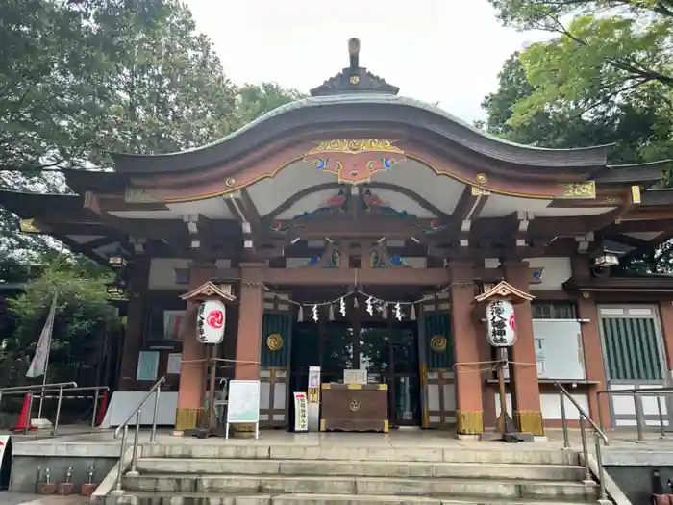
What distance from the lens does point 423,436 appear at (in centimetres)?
748

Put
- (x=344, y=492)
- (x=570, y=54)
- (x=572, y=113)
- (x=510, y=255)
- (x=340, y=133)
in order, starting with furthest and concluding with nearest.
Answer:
(x=572, y=113) → (x=570, y=54) → (x=510, y=255) → (x=340, y=133) → (x=344, y=492)

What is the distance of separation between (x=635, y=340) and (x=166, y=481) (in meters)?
7.98

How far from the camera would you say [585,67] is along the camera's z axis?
11.7 meters

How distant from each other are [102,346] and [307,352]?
5609mm

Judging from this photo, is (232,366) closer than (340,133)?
No

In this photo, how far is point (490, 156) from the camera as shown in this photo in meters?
6.75

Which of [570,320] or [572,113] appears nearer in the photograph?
[570,320]

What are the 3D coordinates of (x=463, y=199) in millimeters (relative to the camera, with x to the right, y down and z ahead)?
(1855, -770, 7316)

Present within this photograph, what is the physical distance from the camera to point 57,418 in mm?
6941

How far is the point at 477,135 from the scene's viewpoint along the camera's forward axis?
6.84 metres

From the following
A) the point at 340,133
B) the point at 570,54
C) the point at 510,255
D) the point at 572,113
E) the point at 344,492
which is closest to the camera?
the point at 344,492

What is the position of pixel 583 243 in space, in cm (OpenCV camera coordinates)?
(437, -15, 890)

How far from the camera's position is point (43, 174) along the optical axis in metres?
15.2

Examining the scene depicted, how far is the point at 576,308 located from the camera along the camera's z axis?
8.95 metres

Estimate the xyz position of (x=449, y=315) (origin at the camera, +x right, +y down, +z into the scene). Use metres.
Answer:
(1.90, 1.05, 8.46)

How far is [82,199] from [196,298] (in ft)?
8.23

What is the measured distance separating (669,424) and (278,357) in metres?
6.75

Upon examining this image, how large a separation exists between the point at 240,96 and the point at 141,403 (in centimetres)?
2263

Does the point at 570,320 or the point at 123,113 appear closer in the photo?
the point at 570,320

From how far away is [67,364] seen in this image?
1214 cm

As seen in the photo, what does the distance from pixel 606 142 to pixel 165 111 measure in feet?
45.2

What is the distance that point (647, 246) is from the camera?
31.7ft
